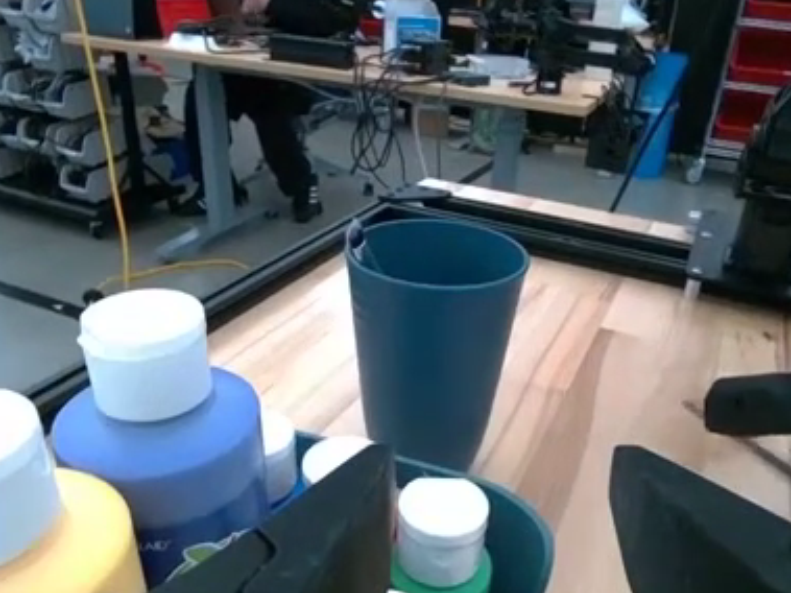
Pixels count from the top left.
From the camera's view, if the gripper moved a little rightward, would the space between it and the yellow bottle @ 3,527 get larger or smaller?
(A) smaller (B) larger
(B) larger
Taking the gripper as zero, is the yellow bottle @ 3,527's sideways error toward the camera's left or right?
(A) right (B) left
(B) left
